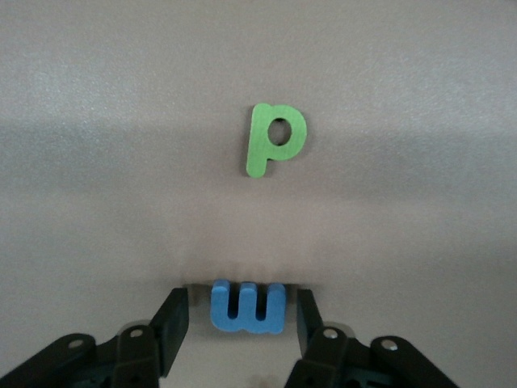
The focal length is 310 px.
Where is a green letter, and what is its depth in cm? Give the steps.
Position in the image: (262, 149)
Edge pixels: (250, 139), (303, 144)
Size in pixels = sqrt((303 - 250)**2 + (144 - 139)**2) = 53 px
Actual size ~ 2.3 cm
Distance from the camera = focal length * actual size / size in pixels = 310 * 2.3 / 53 = 13.5 cm
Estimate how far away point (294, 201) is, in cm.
14.5
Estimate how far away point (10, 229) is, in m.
0.147
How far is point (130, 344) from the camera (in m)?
0.107
